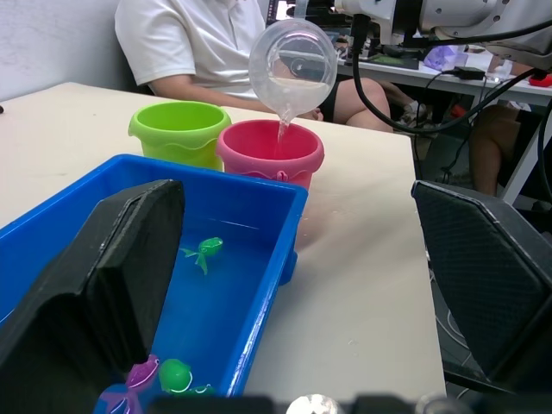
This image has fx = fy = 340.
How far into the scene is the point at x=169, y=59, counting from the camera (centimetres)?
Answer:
80.7 cm.
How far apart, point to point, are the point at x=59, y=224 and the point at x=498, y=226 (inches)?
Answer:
11.5 in.
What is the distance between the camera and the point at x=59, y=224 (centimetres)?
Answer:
26.6 cm.
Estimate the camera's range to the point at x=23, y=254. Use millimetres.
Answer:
240 mm.
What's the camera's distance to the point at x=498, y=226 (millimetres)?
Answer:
64 mm.
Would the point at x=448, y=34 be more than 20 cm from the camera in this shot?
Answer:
Yes.
